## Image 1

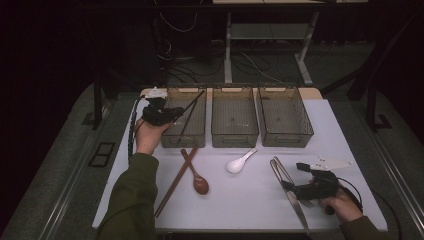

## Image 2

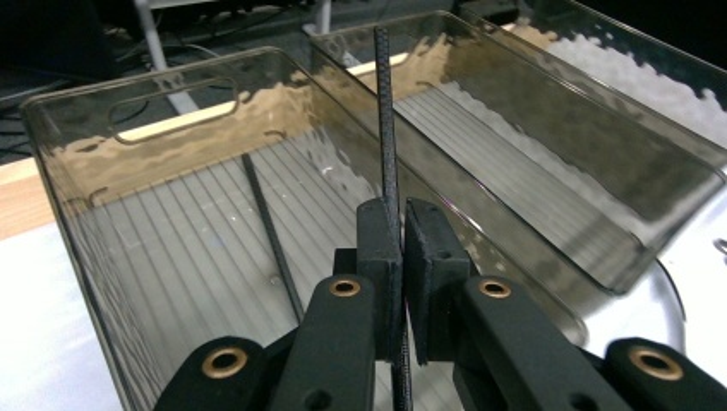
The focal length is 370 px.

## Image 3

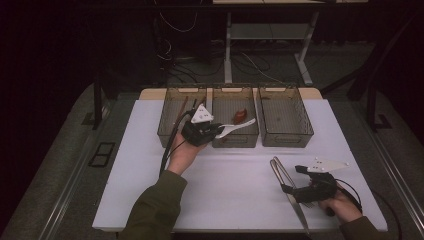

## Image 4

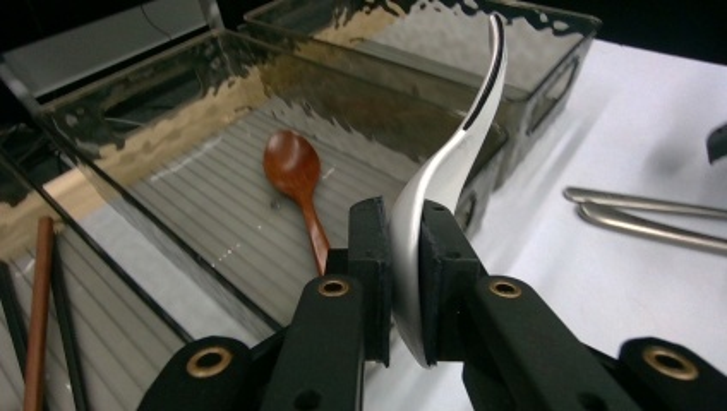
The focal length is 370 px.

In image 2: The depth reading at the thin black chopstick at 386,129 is 12.1 centimeters.
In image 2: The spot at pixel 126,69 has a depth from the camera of 141.8 centimeters.
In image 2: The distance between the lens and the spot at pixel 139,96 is 22.9 centimeters.
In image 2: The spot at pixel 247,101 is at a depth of 28.1 centimeters.
